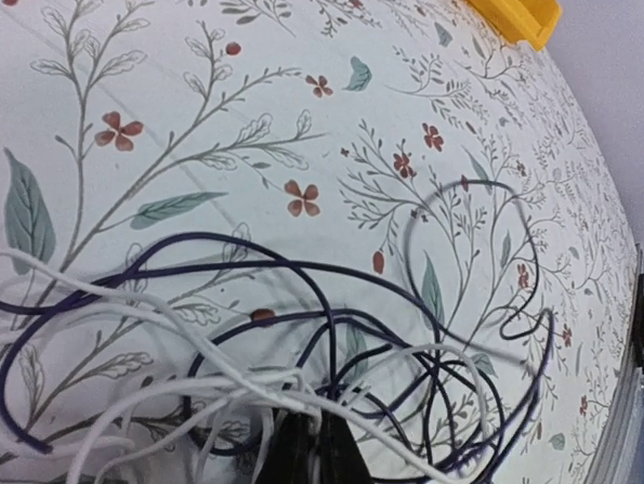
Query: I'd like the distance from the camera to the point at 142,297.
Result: roughly 8.5 cm
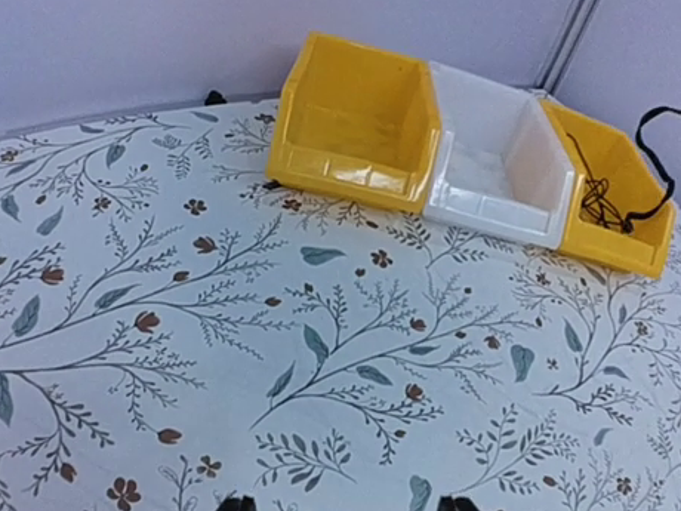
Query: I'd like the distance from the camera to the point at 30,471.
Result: roughly 20.3 cm
